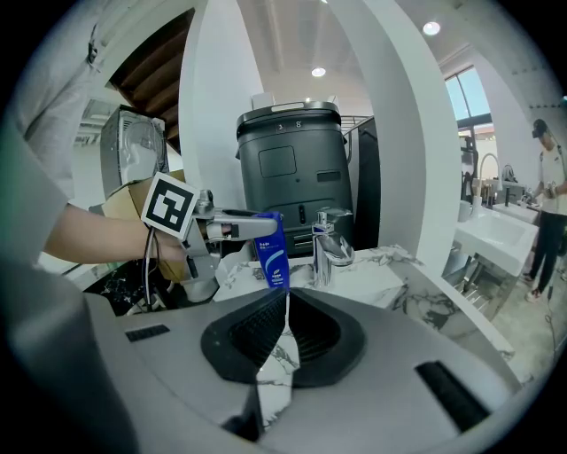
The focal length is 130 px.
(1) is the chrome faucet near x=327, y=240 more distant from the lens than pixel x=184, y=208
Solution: Yes
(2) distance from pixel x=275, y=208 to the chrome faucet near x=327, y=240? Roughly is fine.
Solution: 43 centimeters
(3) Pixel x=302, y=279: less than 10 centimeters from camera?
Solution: No
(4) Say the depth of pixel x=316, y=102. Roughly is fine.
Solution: 43 centimeters
